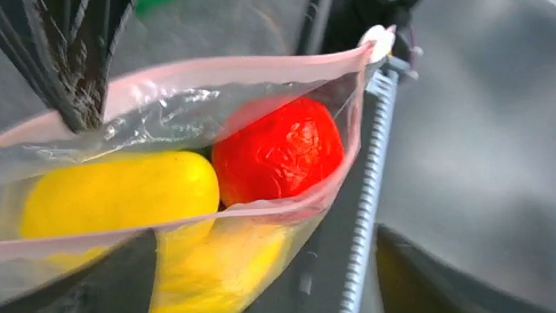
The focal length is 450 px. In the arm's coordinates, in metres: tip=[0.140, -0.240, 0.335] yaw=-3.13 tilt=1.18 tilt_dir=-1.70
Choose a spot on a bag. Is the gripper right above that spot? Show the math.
Bag: at (127, 112)
Where the gripper would land: (219, 261)
Gap right in the picture ≈ -0.047 m
Gap up in the picture ≈ 0.059 m
Picture right, in the arm's axes = (cos(yaw), sin(yaw)) = (cos(-3.13), sin(-3.13)) = (-1.000, -0.012)
Picture up, in the arm's axes = (-sin(yaw), cos(yaw)) = (0.012, -1.000)
Move = gap right * picture right + gap up * picture up = -0.047 * (-1.000, -0.012) + 0.059 * (0.012, -1.000) = (0.048, -0.058) m
New position = tip + move = (0.140, -0.240) + (0.048, -0.058) = (0.188, -0.298) m
Distance to move = sqrt(0.048^2 + (-0.058)^2) = 0.075 m
Lined up (within 0.02 m)? 0.075 >= 0.02, so no
